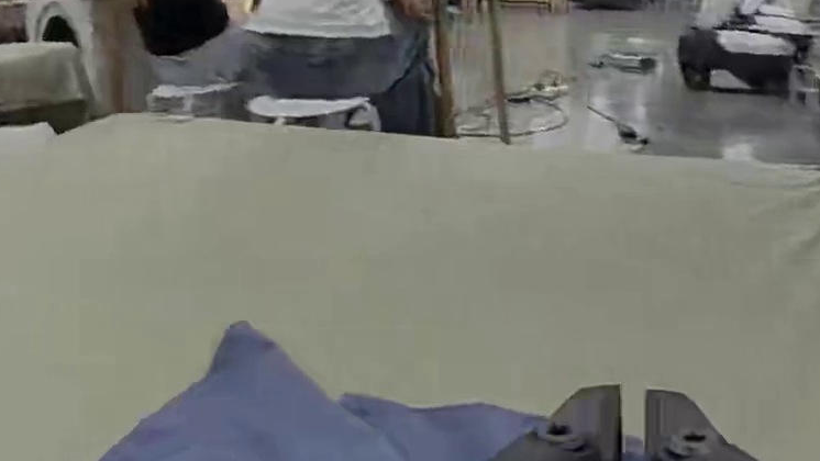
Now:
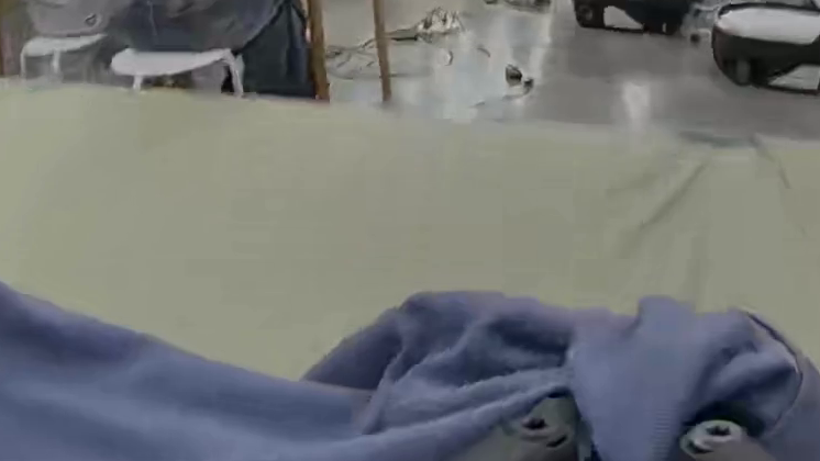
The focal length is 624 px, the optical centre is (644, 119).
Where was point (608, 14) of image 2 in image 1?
[714, 75]
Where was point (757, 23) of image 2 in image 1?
out of view
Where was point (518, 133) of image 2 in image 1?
[673, 166]
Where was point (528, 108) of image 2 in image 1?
[645, 163]
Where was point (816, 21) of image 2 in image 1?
out of view
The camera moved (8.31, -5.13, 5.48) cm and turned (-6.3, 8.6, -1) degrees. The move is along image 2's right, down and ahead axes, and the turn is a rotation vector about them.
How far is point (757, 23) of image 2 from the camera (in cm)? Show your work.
In image 1: out of view, so can't triangulate
Depth ≈ 272.6 cm
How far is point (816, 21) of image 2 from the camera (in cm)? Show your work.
In image 1: out of view, so can't triangulate
Depth ≈ 271.1 cm
